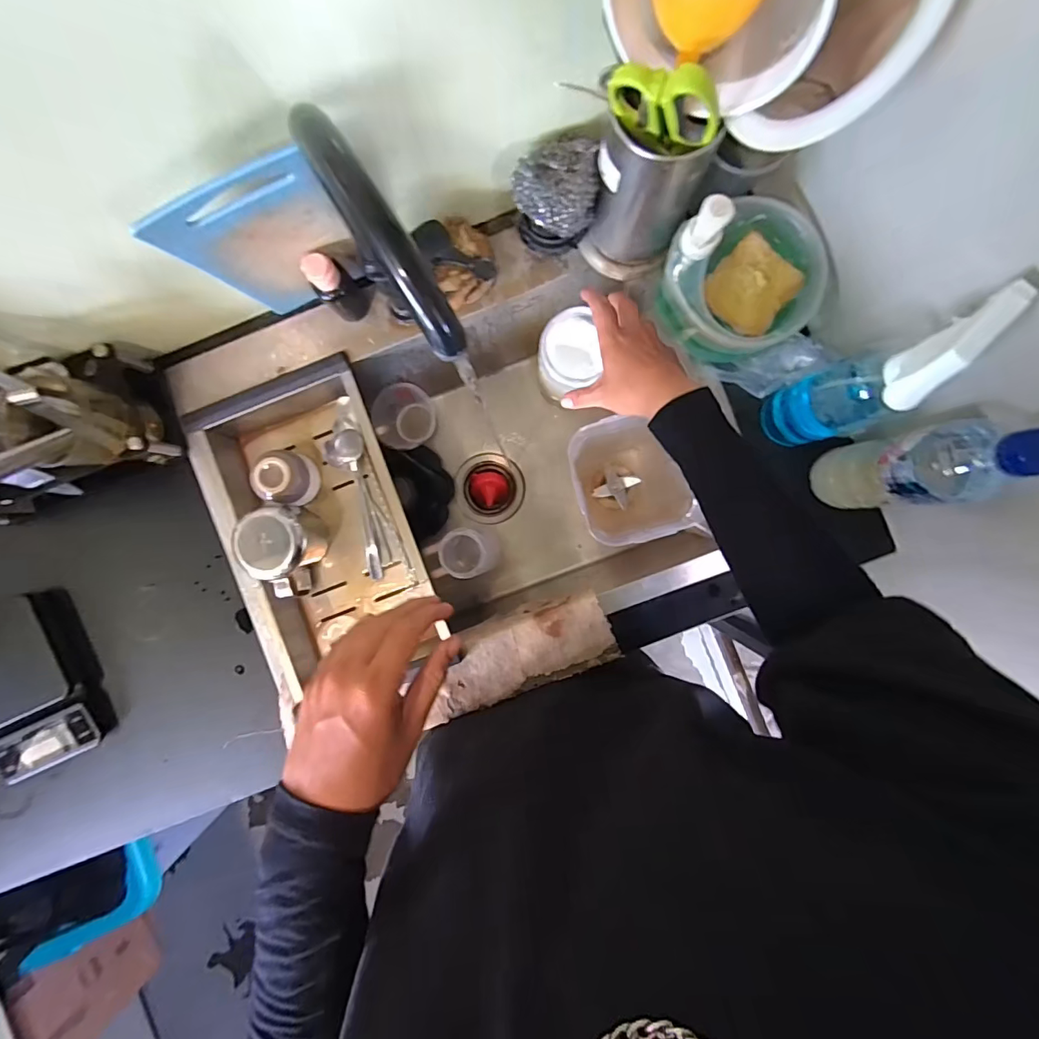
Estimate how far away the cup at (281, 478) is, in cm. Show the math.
Edge pixels: (249, 478), (321, 478)
Actual size ≈ 8.6 cm
Size in the image = 321 - 249 = 72 px
Focal length ≈ 490 px
Depth = focal length · actual size / size in the image = 490 · 8.6 / 72 = 58.5 cm
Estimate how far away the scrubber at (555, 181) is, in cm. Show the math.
Edge pixels: (561, 134), (561, 240)
Actual size ≈ 10.1 cm
Size in the image = 240 - 134 = 106 px
Depth = focal length · actual size / size in the image = 490 · 10.1 / 106 = 46.7 cm
